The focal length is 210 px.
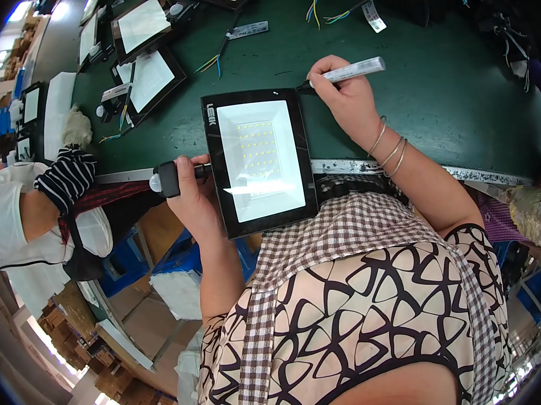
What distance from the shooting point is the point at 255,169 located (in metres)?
0.268

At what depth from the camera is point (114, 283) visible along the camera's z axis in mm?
1168

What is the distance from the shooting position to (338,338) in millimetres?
136

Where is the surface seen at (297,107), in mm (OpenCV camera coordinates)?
(36, -130, 263)

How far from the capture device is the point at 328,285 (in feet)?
0.505

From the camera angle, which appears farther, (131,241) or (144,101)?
(131,241)

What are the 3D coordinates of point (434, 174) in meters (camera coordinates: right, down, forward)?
(0.215, -0.037, 0.207)

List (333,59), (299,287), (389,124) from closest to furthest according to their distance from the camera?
(299,287) → (333,59) → (389,124)

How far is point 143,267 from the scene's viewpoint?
138.9 cm

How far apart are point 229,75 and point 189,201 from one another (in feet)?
0.693

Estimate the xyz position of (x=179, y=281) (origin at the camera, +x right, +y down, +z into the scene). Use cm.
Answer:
(-37.0, 31.9, 73.9)

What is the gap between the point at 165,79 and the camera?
0.278 meters

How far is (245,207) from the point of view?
0.858 ft

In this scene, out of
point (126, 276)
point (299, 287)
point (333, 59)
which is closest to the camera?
point (299, 287)

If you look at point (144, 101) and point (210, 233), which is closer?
point (210, 233)

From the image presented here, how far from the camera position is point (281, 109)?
261 mm

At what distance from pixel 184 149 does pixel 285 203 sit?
20.5 centimetres

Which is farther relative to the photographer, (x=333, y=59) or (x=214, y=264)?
(x=214, y=264)

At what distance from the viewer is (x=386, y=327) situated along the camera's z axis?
127mm

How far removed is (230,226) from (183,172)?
8.9cm

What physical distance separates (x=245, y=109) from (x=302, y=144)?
0.090m

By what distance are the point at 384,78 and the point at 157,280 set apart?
1.001 metres

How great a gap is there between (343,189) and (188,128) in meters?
0.278
